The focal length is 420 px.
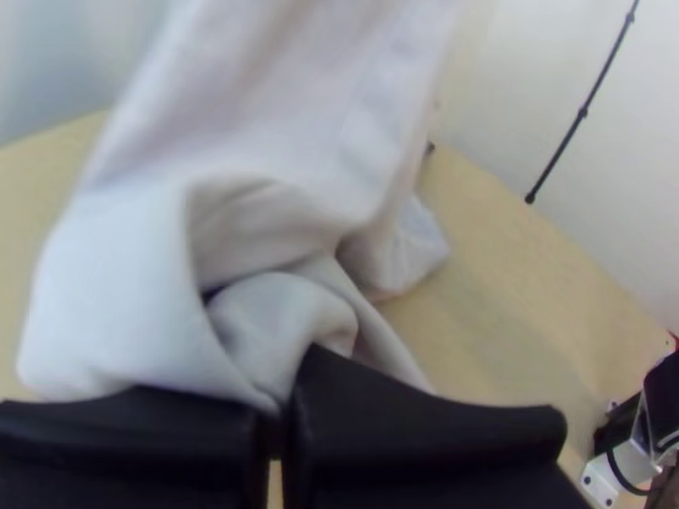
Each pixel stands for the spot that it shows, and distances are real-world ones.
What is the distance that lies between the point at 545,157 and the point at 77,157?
1.79 meters

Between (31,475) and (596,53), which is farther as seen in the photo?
(596,53)

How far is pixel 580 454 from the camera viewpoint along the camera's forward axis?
31.4cm

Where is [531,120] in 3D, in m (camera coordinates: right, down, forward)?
(0.856, -0.561, 1.643)

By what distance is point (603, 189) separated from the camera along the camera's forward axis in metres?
1.54

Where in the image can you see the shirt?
(291, 116)

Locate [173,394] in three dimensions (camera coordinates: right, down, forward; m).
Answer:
(-0.025, 0.022, 0.060)

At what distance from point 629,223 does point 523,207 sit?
138.8 cm

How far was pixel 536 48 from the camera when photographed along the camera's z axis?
1474 mm

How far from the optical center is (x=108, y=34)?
0.48 metres

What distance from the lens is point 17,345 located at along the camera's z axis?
0.24m

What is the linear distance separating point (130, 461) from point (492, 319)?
398 mm

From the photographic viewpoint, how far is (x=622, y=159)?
1.43m

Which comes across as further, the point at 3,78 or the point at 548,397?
the point at 3,78

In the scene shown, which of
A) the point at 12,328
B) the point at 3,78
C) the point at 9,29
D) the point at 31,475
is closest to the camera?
the point at 31,475

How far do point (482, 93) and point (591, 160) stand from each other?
22.57 inches

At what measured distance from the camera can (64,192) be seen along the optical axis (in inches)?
13.61

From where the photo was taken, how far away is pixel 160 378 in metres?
0.06
